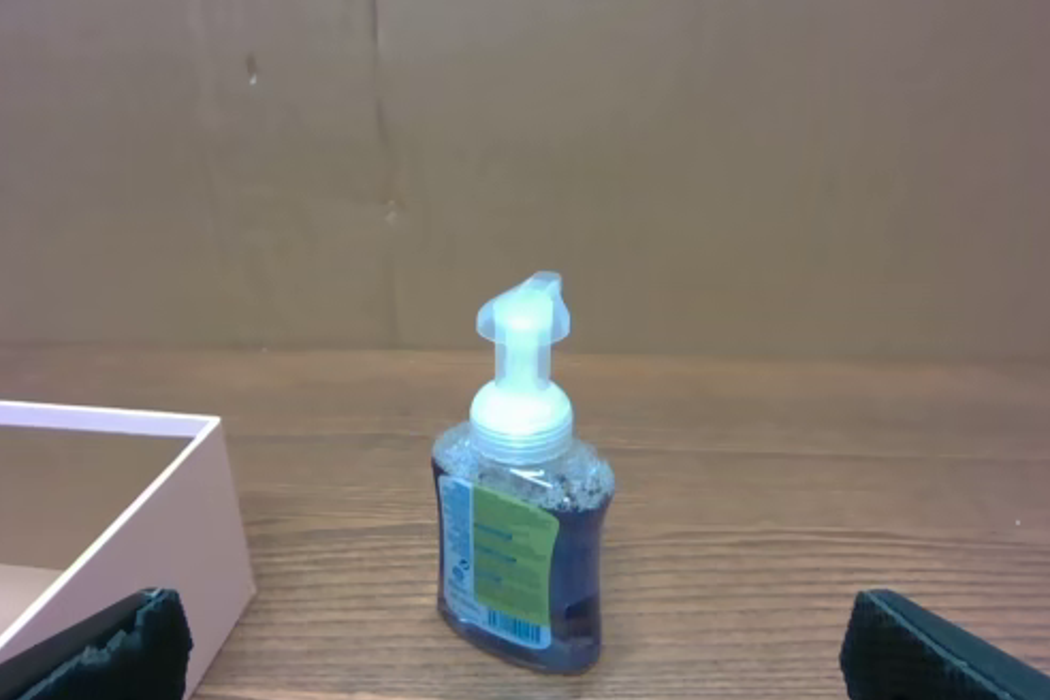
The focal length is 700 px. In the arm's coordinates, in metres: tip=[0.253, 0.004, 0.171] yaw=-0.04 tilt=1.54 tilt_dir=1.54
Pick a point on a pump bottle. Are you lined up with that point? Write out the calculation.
Pump bottle: at (523, 511)
Going straight down, the gripper lands: below the picture
Error right in the picture ≈ 0.006 m
Error up in the picture ≈ 0.155 m
Picture right, in the arm's axes = (cos(yaw), sin(yaw)) = (cos(-0.04), sin(-0.04)) = (0.999, -0.040)
Picture up, in the arm's axes = (-sin(yaw), cos(yaw)) = (0.040, 0.999)
Move = error right × picture right + error up × picture up = 0.006 × (0.999, -0.040) + 0.155 × (0.040, 0.999) = (0.012, 0.155) m
New position = tip + move = (0.253, 0.004) + (0.012, 0.155) = (0.265, 0.159) m
Distance to move = √(0.012² + 0.155²) = 0.155 m
Lined up (within 0.02 m)? 0.155 ≥ 0.02, so no
